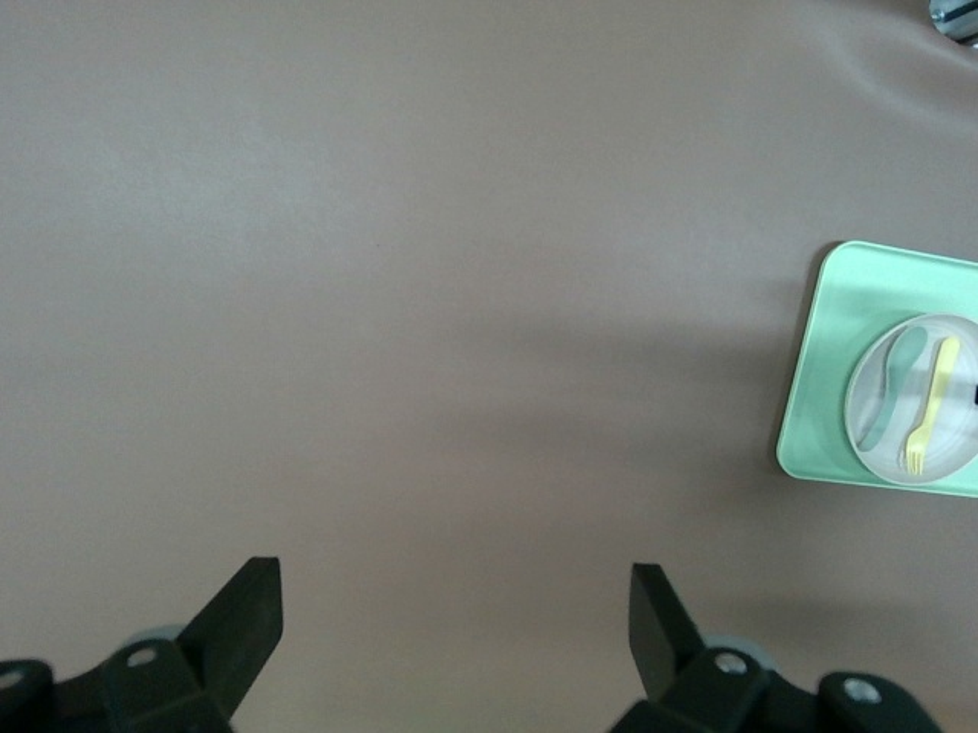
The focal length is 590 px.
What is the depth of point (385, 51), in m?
0.54
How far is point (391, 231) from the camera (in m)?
0.57
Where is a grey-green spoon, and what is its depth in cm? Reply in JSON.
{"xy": [908, 347], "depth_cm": 65.1}
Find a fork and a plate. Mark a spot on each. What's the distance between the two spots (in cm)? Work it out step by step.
Fork: at (919, 439), depth ≈ 66.4 cm
Plate: at (952, 449), depth ≈ 67.0 cm
Difference across the image ≈ 4.5 cm
Depth difference = 67.0 - 66.4 = 0.6 cm
Straight-line distance = sqrt(difference across the image^2 + depth difference^2) = sqrt(4.5^2 + 0.6^2) = 4.5 cm
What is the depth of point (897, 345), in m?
0.65
